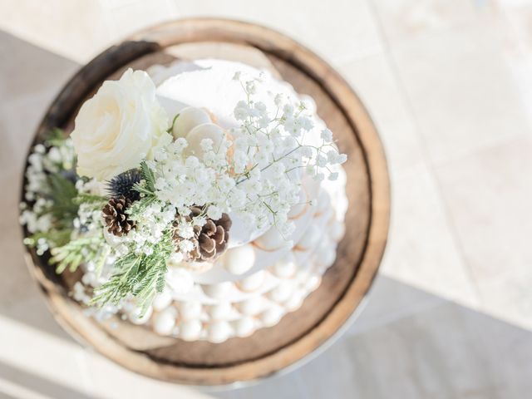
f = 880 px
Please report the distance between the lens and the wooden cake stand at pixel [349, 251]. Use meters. 1.314
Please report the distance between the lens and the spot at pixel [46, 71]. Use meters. 1.672
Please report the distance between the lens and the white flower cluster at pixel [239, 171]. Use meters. 0.911
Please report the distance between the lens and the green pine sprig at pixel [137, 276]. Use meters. 0.953
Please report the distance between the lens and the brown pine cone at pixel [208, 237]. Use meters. 0.956
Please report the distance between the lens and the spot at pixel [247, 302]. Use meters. 1.199
